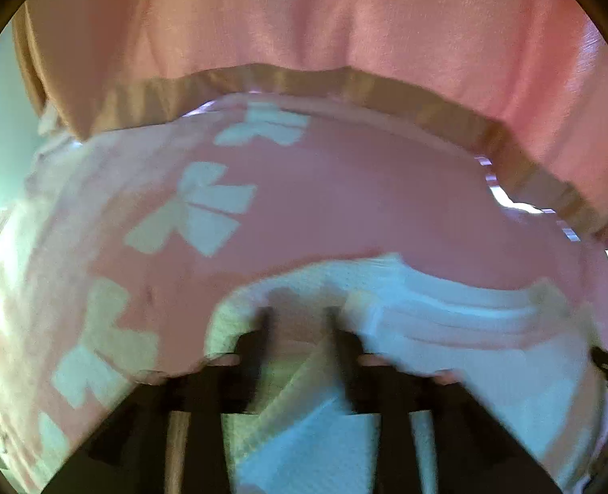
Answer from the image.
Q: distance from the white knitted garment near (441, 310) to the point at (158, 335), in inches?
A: About 7.8in.
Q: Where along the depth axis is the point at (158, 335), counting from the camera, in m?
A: Somewhere near 0.137m.
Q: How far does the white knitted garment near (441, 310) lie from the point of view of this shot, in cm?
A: Estimated at 15.4cm.
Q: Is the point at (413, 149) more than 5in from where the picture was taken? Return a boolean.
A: true
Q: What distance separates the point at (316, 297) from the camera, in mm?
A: Roughly 148mm.
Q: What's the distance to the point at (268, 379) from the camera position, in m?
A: That's 0.124m.
